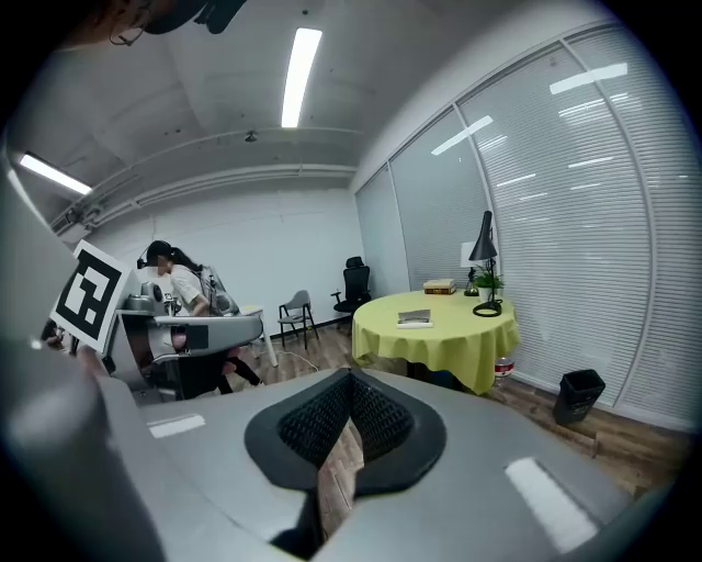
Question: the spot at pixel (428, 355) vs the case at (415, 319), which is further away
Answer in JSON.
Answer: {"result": "case at (415, 319)"}

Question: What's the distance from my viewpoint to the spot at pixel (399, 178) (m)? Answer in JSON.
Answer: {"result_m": 1.85}

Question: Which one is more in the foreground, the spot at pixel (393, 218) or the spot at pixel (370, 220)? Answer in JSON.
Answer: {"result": "spot at pixel (393, 218)"}

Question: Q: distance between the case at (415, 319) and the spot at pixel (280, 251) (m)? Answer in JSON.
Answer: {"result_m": 2.59}

